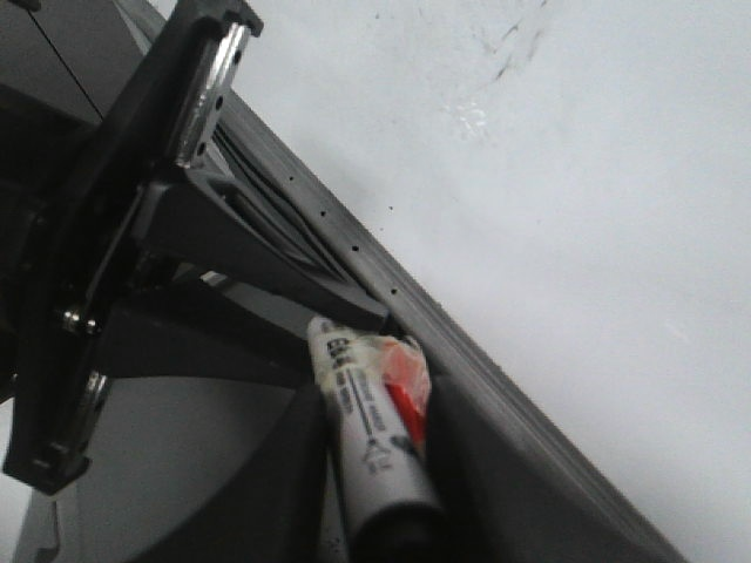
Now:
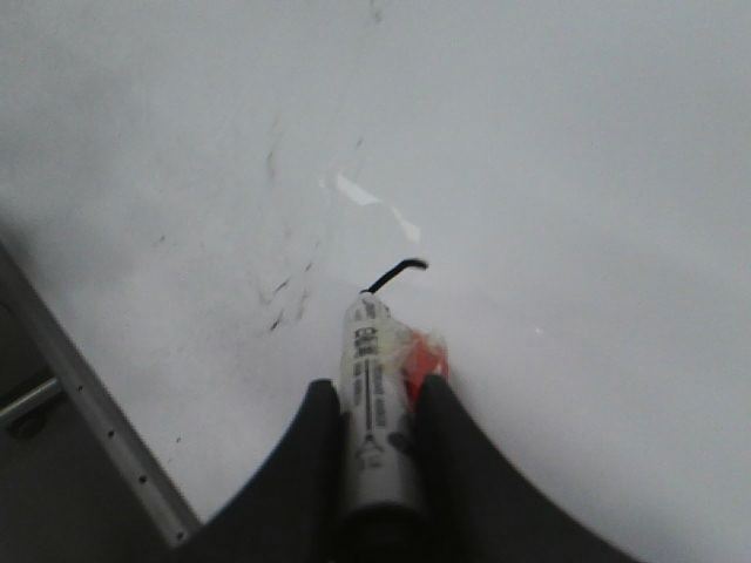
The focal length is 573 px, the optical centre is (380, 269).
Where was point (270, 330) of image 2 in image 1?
[495, 79]
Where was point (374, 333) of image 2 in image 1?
moved
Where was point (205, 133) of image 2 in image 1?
out of view
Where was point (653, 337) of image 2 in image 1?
out of view
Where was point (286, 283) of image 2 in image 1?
[517, 26]
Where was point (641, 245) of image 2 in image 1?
out of view
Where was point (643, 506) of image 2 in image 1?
out of view
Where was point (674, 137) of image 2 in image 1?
out of view
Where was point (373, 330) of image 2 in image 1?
moved
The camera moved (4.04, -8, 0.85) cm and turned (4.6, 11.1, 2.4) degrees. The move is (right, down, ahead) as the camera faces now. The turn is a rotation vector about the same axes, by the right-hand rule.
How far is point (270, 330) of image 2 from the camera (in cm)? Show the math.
Match in image 1: (495, 79)
Lens distortion: small
Without the rotation = (495, 79) rotated by (-4.6, -11.1, -2.4) degrees = (374, 130)
Disparity in y = 130 - 330 = -200 px
Pixels from centre = 130 - 269 = -139 px
Depth = (focal length * move down - pixels from centre * move ahead) / disparity = (573 * (-8) - (-139) * 0.85) / (-200) = (-4584 - (-118.15)) / (-200) = -4465.85 / (-200) = 22.3 cm
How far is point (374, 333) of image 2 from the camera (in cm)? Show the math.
Match in image 1: it moved, so can't triangulate
Depth by eye ≈ 14.1 cm
